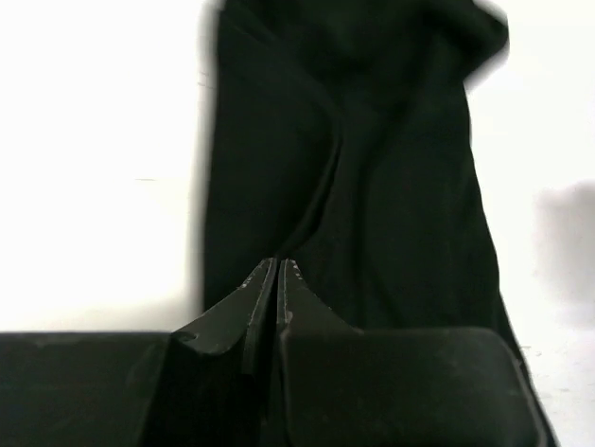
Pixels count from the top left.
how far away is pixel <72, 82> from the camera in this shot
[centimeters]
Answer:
21.0 centimeters.
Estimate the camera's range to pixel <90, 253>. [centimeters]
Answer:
19.7 centimeters.
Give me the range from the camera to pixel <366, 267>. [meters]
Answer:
0.208 meters.
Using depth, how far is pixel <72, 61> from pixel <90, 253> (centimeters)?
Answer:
11.4 centimeters.
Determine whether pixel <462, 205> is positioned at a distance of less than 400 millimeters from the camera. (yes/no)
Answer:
Yes.
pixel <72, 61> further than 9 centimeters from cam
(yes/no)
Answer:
Yes.
